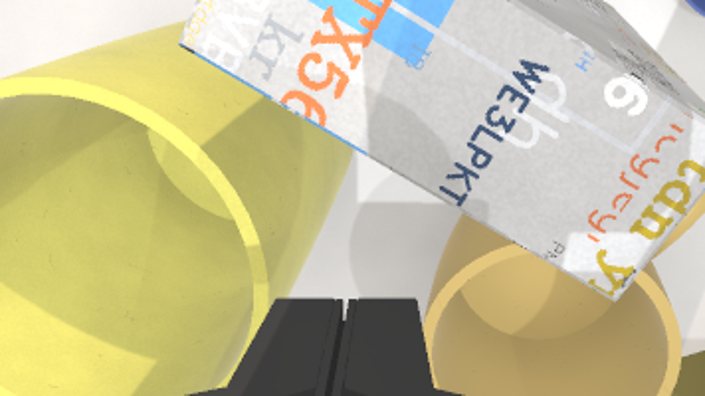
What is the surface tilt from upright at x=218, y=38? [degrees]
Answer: roughly 90°
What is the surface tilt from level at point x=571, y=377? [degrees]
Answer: roughly 87°
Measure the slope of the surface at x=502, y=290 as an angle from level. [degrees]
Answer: roughly 0°
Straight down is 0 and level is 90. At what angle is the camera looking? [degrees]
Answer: roughly 22°
